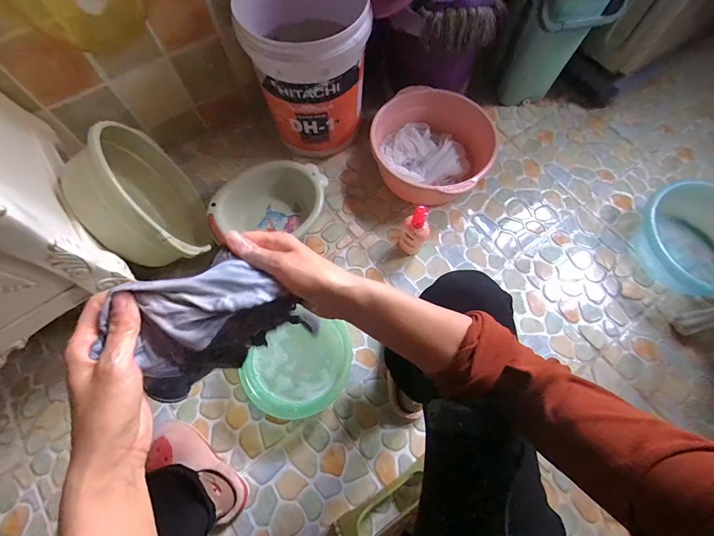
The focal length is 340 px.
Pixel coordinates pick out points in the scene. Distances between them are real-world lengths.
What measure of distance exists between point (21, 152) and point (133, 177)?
0.213 meters

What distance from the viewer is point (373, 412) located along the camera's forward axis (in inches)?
30.23

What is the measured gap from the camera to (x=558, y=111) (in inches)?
41.54

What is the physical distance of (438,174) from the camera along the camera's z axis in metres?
0.944

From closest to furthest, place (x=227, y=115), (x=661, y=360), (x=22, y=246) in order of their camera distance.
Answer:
(x=22, y=246)
(x=661, y=360)
(x=227, y=115)

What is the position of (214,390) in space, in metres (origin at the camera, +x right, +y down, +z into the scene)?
(-0.329, 0.282, 0.778)

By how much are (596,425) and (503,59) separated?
1.108 meters

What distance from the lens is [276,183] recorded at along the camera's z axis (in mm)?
929

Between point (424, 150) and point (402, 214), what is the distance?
0.204 m

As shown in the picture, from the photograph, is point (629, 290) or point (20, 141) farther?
point (629, 290)

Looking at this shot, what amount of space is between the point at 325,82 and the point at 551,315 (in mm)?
854

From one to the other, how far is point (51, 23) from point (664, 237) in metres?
1.542

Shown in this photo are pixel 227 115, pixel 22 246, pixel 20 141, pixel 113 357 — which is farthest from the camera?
pixel 227 115

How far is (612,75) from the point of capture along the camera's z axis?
0.987m

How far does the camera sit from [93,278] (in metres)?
0.604

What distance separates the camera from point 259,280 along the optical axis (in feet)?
0.990

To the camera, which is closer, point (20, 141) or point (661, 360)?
point (20, 141)

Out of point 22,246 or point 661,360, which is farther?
point 661,360

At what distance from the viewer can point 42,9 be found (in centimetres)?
64.5

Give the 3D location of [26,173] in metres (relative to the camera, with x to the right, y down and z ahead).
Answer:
(-0.628, -0.179, 0.642)

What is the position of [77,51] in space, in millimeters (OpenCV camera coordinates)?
(-612, -475, 740)

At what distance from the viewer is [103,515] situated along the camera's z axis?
0.742 feet

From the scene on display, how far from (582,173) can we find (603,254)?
0.793 feet
